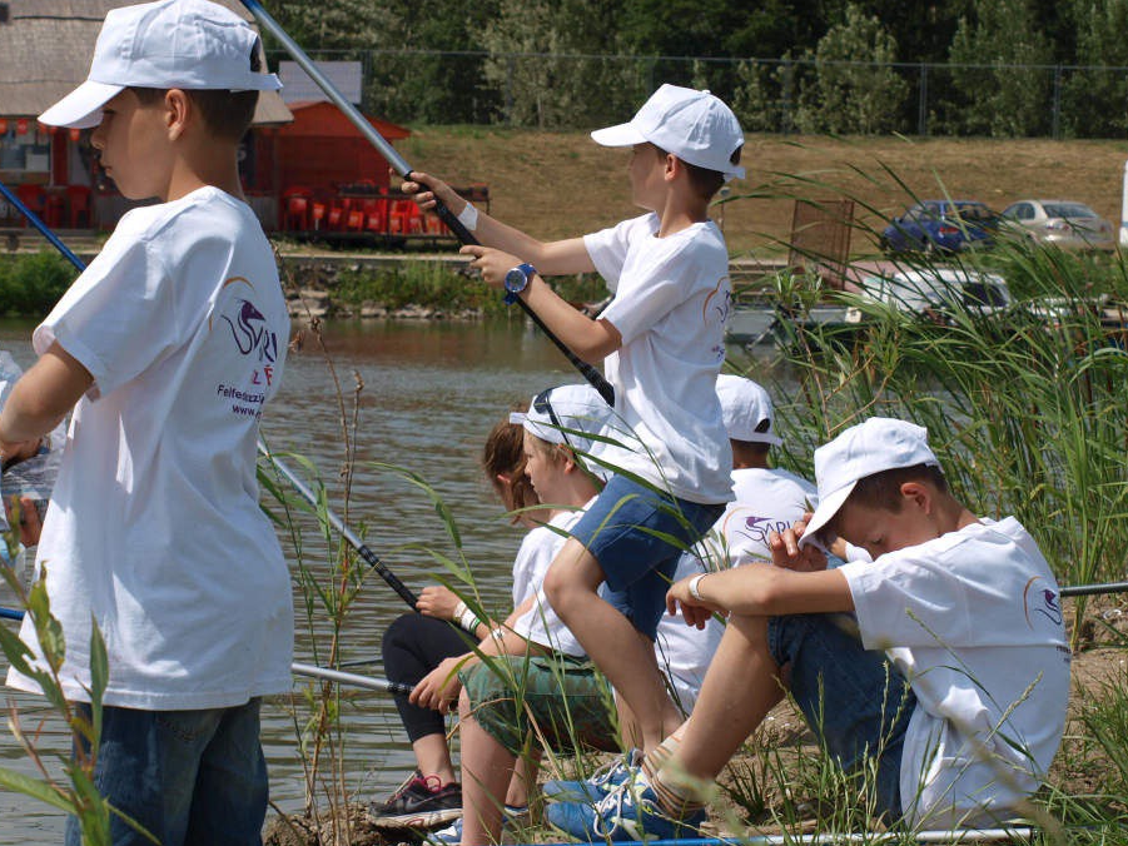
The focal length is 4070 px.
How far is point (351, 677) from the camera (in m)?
7.67
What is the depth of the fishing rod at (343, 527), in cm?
698.5
